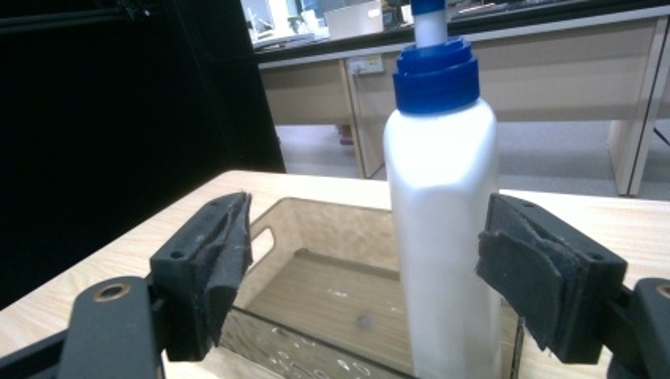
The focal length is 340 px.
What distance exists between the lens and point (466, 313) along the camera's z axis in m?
0.155

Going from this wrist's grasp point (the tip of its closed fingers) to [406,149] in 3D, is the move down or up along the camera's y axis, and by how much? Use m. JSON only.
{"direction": "up", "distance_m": 0.023}

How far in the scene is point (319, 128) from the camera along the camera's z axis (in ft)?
9.561

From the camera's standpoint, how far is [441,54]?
0.441 feet

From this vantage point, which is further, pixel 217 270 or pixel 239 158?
pixel 239 158

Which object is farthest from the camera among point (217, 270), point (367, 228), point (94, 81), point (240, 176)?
point (94, 81)

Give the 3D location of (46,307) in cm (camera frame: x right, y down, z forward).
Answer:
(-37.1, 15.2, 43.9)

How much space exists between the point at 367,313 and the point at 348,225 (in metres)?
0.094

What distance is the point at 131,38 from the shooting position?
124.6 centimetres

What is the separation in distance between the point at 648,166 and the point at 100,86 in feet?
7.295

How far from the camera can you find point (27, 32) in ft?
3.321

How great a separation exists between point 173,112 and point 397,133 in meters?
1.472

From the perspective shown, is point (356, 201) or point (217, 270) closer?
point (217, 270)

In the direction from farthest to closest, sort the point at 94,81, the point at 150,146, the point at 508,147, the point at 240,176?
the point at 508,147, the point at 150,146, the point at 94,81, the point at 240,176

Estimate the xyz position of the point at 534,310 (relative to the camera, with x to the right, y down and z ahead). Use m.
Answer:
(0.046, 0.028, 0.078)

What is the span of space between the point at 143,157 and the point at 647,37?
5.900 feet

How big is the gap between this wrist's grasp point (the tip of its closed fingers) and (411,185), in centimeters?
2.9

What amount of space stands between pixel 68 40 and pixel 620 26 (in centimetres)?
178.5

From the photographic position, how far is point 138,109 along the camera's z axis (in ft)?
4.249

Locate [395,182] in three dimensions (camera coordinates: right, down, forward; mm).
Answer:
(25, -3, 143)

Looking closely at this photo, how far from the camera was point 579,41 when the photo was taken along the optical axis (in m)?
1.180

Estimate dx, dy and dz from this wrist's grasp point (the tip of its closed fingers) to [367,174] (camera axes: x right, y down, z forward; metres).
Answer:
(0.173, -0.089, 1.800)

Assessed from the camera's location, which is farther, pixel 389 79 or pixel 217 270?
pixel 389 79

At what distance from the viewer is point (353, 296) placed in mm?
347

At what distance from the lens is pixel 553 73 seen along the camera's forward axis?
1262mm

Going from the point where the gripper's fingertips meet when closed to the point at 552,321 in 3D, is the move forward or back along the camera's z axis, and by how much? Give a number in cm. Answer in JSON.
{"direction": "back", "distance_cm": 4.1}

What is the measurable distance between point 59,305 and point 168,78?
115.5cm
